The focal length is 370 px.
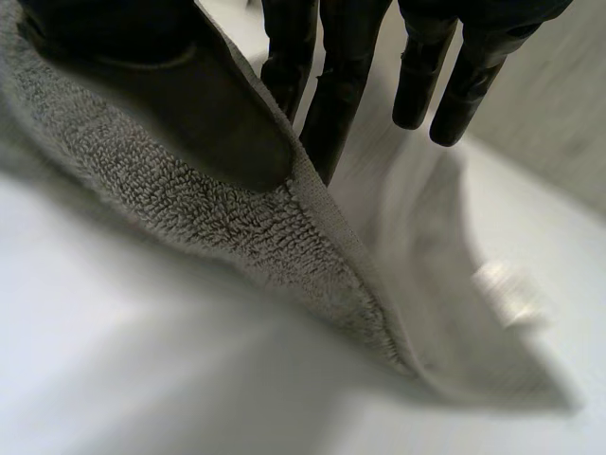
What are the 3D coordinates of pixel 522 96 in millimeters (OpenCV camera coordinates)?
(364, -210, 605)

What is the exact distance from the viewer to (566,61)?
55.8cm

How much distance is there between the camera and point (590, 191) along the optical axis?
1.894 ft

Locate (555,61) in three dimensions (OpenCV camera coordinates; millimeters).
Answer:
(392, -250, 566)

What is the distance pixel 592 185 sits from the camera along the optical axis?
57.4 centimetres

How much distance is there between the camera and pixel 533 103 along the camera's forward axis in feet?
1.962

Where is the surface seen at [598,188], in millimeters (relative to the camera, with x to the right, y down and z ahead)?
(461, -56, 570)

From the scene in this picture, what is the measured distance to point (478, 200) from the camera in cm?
46.2

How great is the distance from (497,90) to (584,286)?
0.367 metres

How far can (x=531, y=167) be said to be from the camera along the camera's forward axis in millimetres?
621

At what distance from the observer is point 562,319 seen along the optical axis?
1.172 ft

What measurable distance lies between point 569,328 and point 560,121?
1.242 ft

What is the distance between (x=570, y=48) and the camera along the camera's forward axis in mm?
552

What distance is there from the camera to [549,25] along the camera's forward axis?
1.842ft

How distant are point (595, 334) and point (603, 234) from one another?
0.234 meters

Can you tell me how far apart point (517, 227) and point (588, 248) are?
11.3 cm
